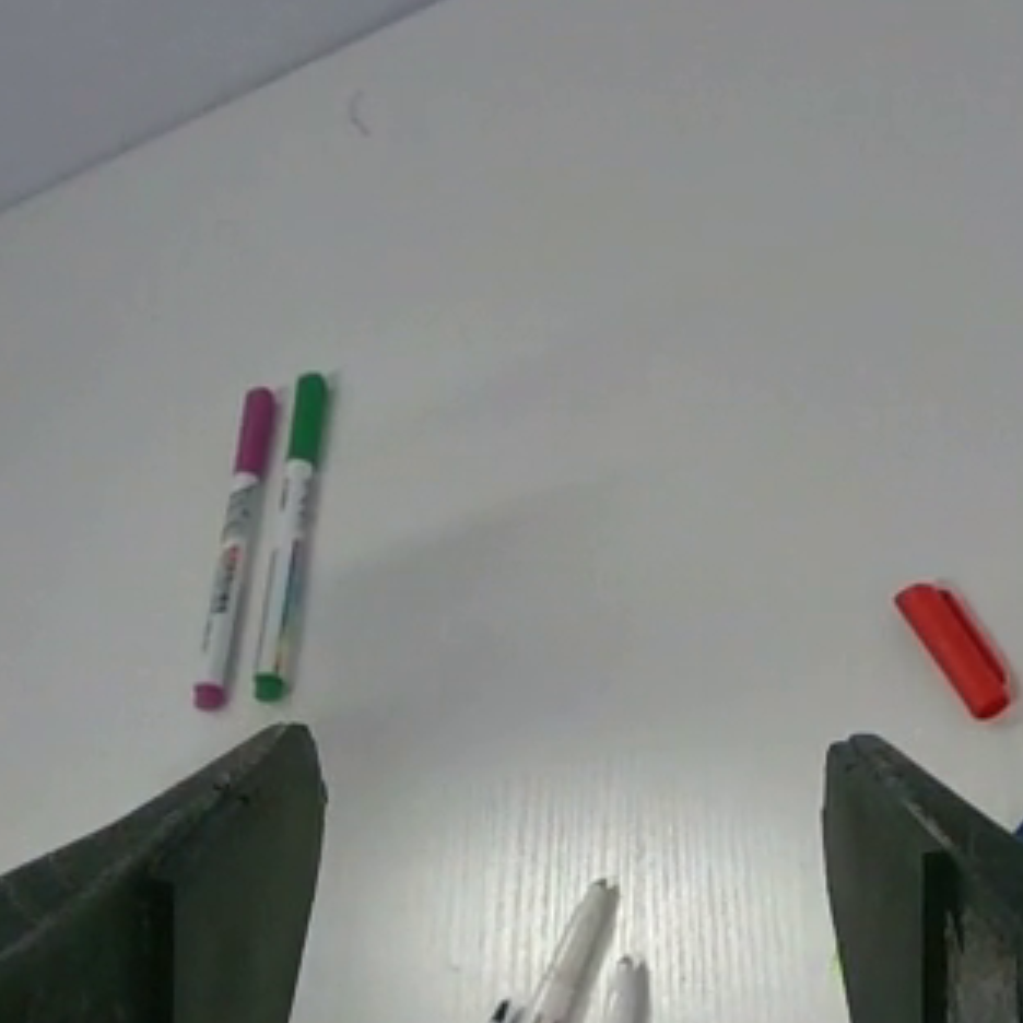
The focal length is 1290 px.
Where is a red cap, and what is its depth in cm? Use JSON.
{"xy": [949, 631], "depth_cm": 34.3}
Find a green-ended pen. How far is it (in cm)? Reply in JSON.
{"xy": [309, 408], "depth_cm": 51.4}
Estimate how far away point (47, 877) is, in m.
0.101
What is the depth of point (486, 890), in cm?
38.5
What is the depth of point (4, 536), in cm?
59.1
